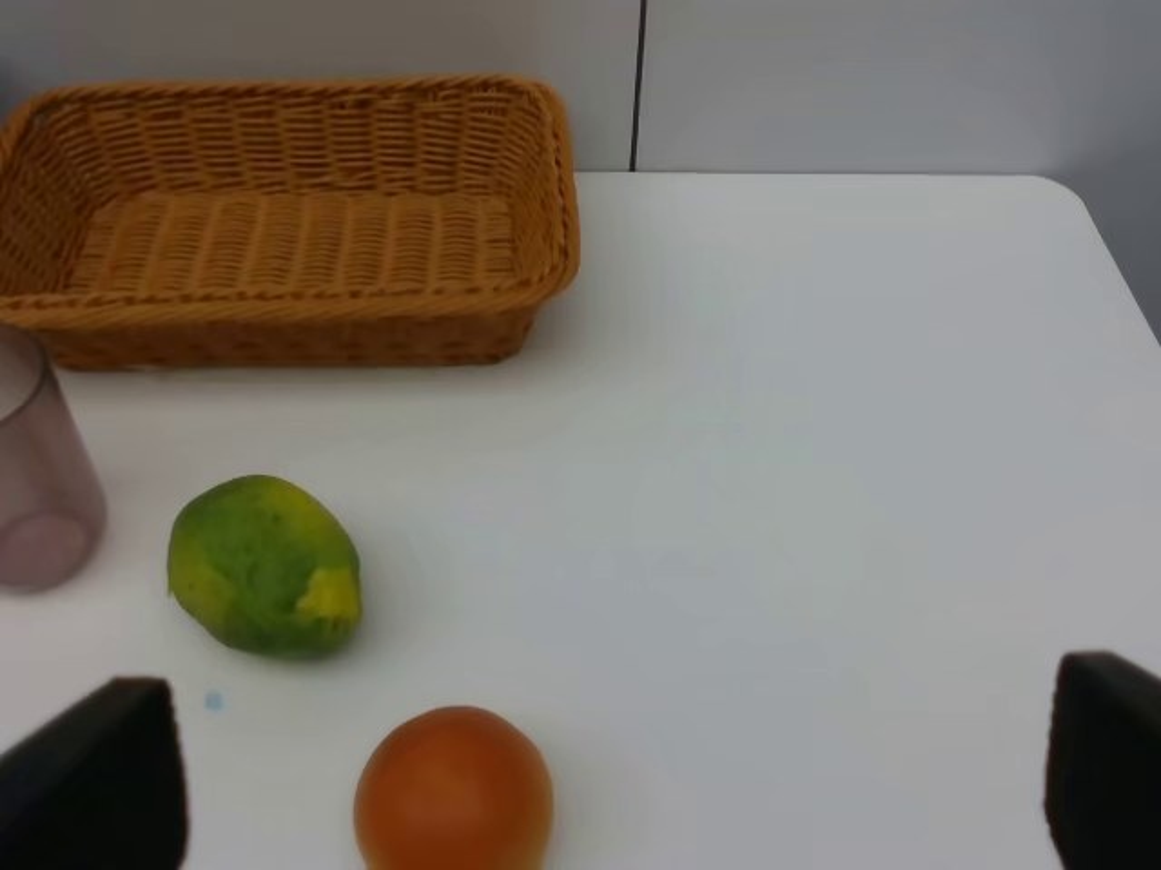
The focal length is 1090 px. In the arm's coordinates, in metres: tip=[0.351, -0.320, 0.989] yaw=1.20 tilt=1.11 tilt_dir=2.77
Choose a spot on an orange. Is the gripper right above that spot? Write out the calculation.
Orange: pixel (454, 796)
Going straight down, the gripper lands: below the picture
Offset right in the picture ≈ -0.044 m
Offset up in the picture ≈ 0.084 m
Picture right, in the arm's axes = (cos(yaw), sin(yaw)) = (cos(1.20), sin(1.20)) = (0.362, 0.932)
Picture up, in the arm's axes = (-sin(yaw), cos(yaw)) = (-0.932, 0.362)
Move = offset right · picture right + offset up · picture up = -0.044 · (0.362, 0.932) + 0.084 · (-0.932, 0.362) = (-0.094, -0.011) m
Goal = tip + move = (0.351, -0.320) + (-0.094, -0.011) = (0.257, -0.331) m
Length of the move = √((-0.094)² + (-0.011)²) = 0.095 m
Lined up (within 0.02 m)? 0.095 ≥ 0.02, so no
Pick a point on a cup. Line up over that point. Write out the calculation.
Cup: pixel (49, 490)
Going straight down, the gripper lands: below the picture
Offset right in the picture ≈ -0.208 m
Offset up in the picture ≈ 0.210 m
Picture right, in the arm's axes = (cos(yaw), sin(yaw)) = (cos(1.20), sin(1.20)) = (0.362, 0.932)
Picture up, in the arm's axes = (-sin(yaw), cos(yaw)) = (-0.932, 0.362)
Move = offset right · picture right + offset up · picture up = -0.208 · (0.362, 0.932) + 0.210 · (-0.932, 0.362) = (-0.271, -0.118) m
Goal = tip + move = (0.351, -0.320) + (-0.271, -0.118) = (0.080, -0.438) m
Length of the move = √((-0.271)² + (-0.118)²) = 0.296 m
Lined up before the move (within 0.02 m)? 0.296 ≥ 0.02, so no
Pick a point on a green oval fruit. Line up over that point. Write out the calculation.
Green oval fruit: pixel (263, 566)
Going straight down, the gripper lands: below the picture
Offset right in the picture ≈ -0.117 m
Offset up in the picture ≈ 0.169 m
Picture right, in the arm's axes = (cos(yaw), sin(yaw)) = (cos(1.20), sin(1.20)) = (0.362, 0.932)
Picture up, in the arm's axes = (-sin(yaw), cos(yaw)) = (-0.932, 0.362)
Move = offset right · picture right + offset up · picture up = -0.117 · (0.362, 0.932) + 0.169 · (-0.932, 0.362) = (-0.200, -0.048) m
Goal = tip + move = (0.351, -0.320) + (-0.200, -0.048) = (0.151, -0.368) m
Length of the move = √((-0.200)² + (-0.048)²) = 0.206 m
Lined up before the move (within 0.02 m)? 0.206 ≥ 0.02, so no
